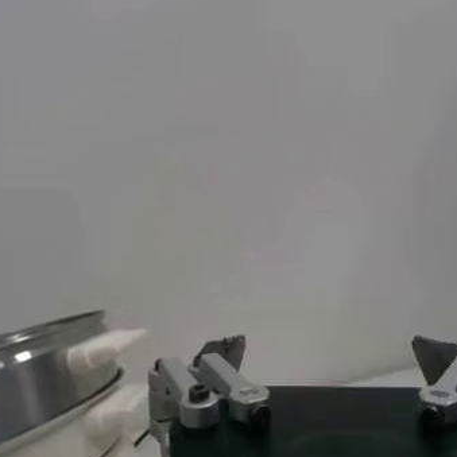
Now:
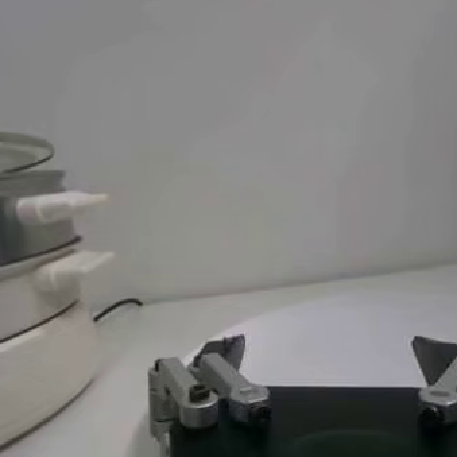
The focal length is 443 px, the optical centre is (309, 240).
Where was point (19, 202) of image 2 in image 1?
[69, 352]
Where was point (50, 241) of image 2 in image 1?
[97, 384]
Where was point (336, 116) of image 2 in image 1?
[349, 219]
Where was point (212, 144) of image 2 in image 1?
[235, 258]
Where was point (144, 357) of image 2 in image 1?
out of view
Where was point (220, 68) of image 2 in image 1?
[237, 188]
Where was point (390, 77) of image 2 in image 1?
[395, 178]
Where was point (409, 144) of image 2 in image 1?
[422, 238]
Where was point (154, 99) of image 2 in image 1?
[178, 222]
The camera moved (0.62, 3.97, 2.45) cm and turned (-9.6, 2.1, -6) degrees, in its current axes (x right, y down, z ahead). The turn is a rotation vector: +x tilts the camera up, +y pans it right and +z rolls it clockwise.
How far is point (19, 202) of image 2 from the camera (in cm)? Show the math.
In image 1: (69, 352)
Lens distortion: small
Corrected for the turn = (69, 352) rotated by (9.6, -2.1, 6) degrees = (47, 251)
Parallax in y = 251 - 202 = 49 px
Pixels from centre = 251 - 240 = 11 px
Depth = (focal length · move down - pixels from centre · move ahead) / parallax = (443 · 3.97 - 11 · 2.45) / 49 = (1758.71 - 26.95) / 49 = 1731.76 / 49 = 35.3 cm
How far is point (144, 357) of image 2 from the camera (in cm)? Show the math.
In image 1: out of view, so can't triangulate
Estimated depth ≈ 51.0 cm
